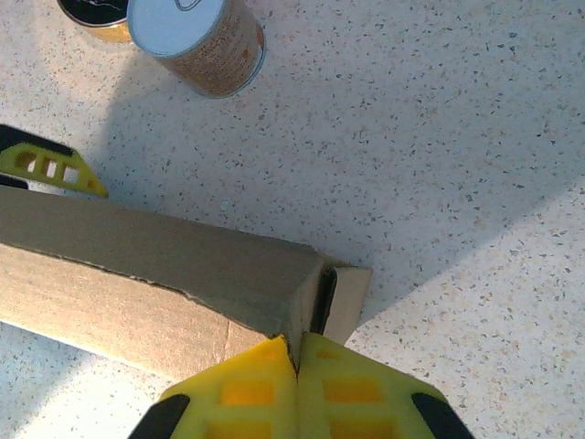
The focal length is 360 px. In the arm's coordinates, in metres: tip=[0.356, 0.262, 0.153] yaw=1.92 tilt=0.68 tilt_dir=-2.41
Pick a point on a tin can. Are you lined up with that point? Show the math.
Tin can: at (206, 42)
Going straight down, the gripper lands at: (359, 314)
Offset right in the picture ~ -0.084 m
Offset up in the picture ~ 0.167 m
Picture right, in the arm's axes = (cos(yaw), sin(yaw)) = (cos(1.92), sin(1.92)) = (-0.342, 0.940)
Picture up, in the arm's axes = (-sin(yaw), cos(yaw)) = (-0.940, -0.342)
Move = offset right * picture right + offset up * picture up = -0.084 * (-0.342, 0.940) + 0.167 * (-0.940, -0.342) = (-0.128, -0.136) m
New position = tip + move = (0.356, 0.262) + (-0.128, -0.136) = (0.228, 0.126) m
Length of the move = sqrt((-0.128)**2 + (-0.136)**2) = 0.187 m
Lined up (within 0.02 m)? 0.187 >= 0.02, so no
